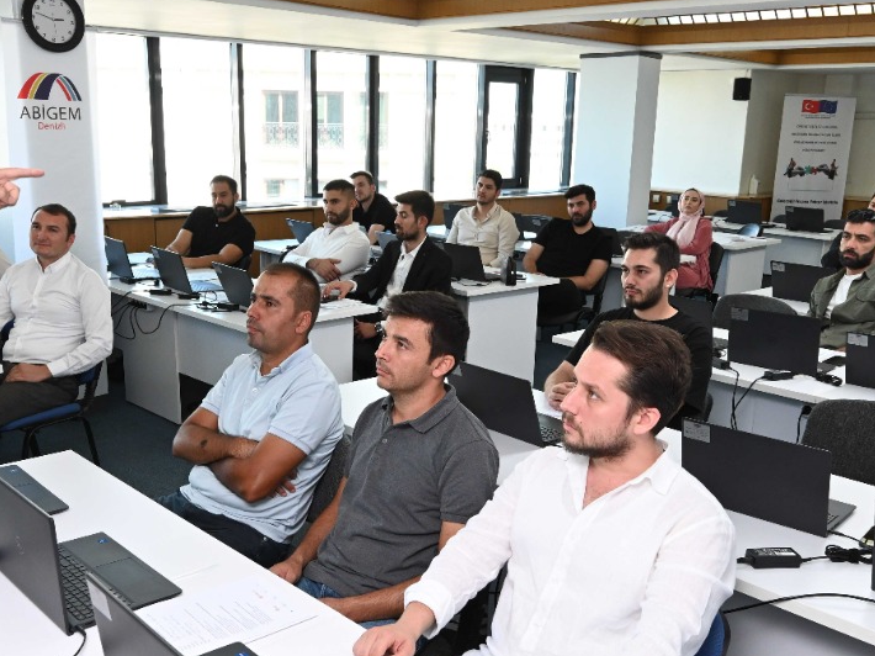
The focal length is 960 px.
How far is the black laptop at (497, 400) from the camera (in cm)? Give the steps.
Edge pixels: (451, 385), (558, 421)
Actual size ≈ 39.3 cm
Size in the image = √((558 - 451)² + (421 - 385)²) = 113 px
Distance from the camera = focal length × actual size / size in the image = 960 × 39.3 / 113 = 333.9 cm
